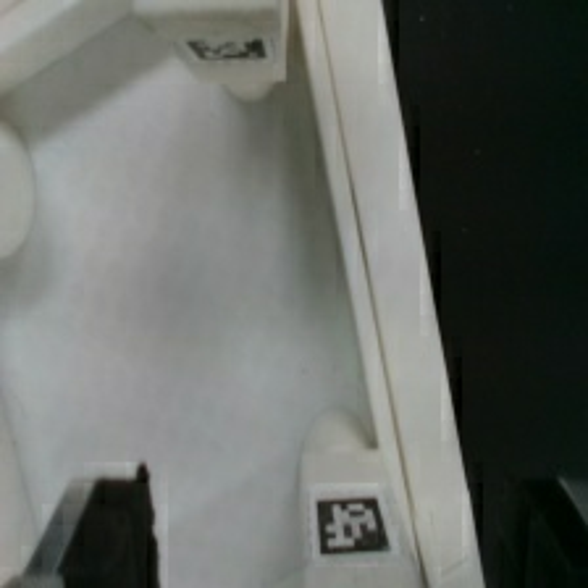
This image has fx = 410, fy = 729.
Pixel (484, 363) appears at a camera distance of 18 centimetres.
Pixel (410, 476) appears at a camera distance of 16 centimetres.
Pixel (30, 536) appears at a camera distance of 19 centimetres.
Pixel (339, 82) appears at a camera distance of 15 centimetres.
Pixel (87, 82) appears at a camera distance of 17 centimetres.
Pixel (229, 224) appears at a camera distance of 18 centimetres.
